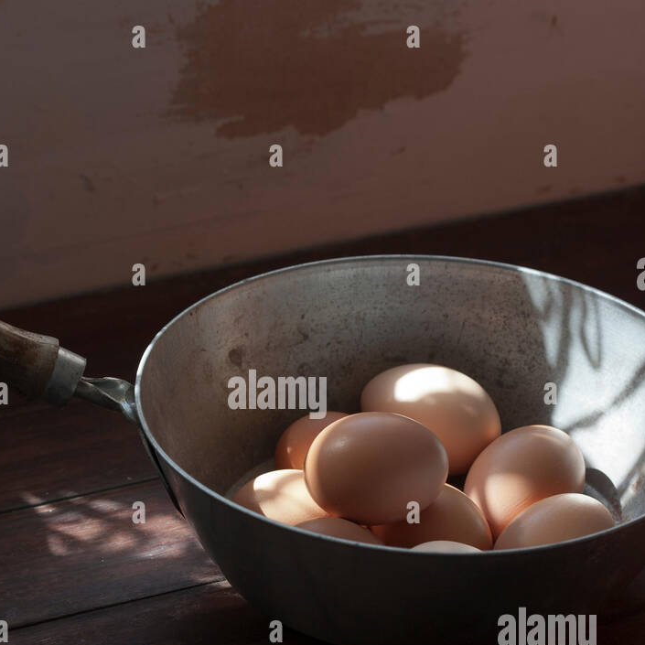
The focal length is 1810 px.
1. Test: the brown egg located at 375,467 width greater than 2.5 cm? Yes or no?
Yes.
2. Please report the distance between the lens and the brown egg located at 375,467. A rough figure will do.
27 in.
